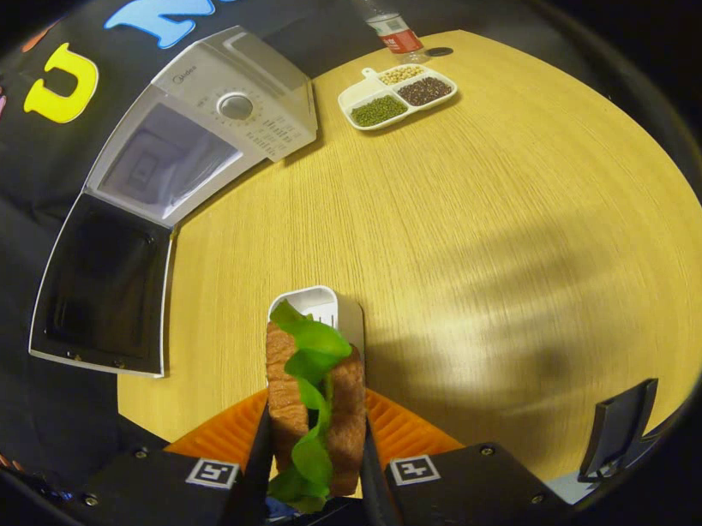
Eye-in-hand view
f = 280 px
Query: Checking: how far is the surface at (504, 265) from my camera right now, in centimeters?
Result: The camera is 19.2 cm from the surface at (504, 265).
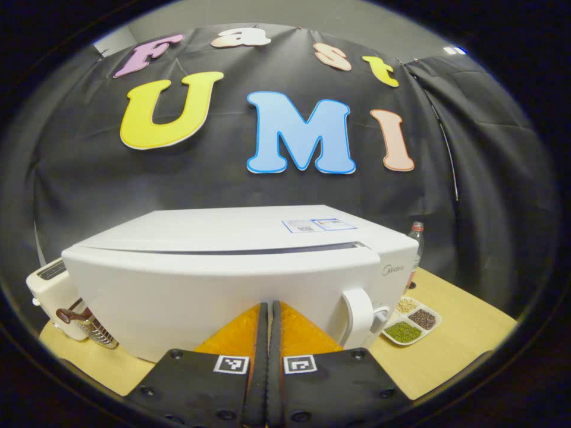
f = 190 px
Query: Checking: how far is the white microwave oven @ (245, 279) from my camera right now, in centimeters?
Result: The camera is 13.5 cm from the white microwave oven @ (245, 279).
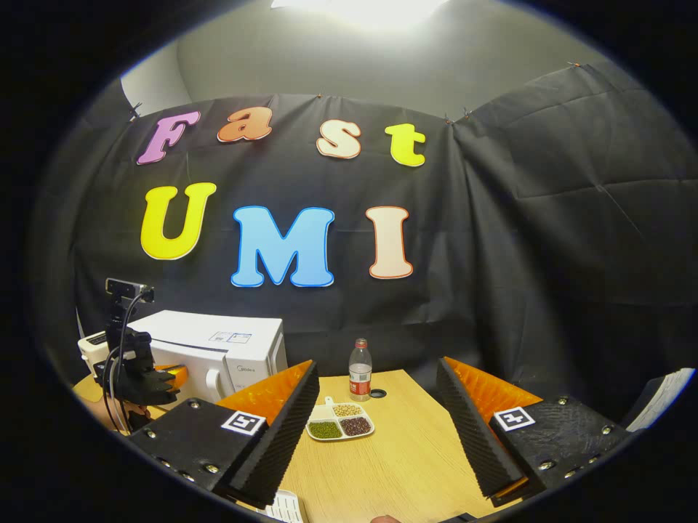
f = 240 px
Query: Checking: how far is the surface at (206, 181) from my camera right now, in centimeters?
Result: The camera is 71.4 cm from the surface at (206, 181).
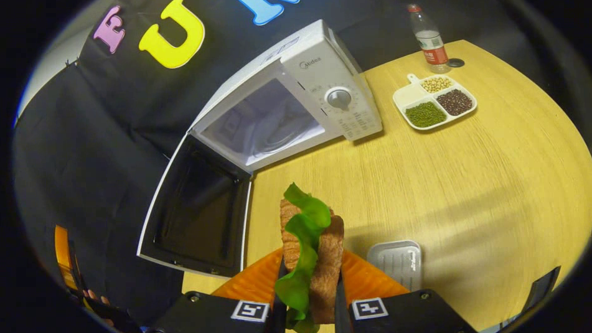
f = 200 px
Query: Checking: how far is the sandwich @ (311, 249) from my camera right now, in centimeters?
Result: The camera is 10.2 cm from the sandwich @ (311, 249).
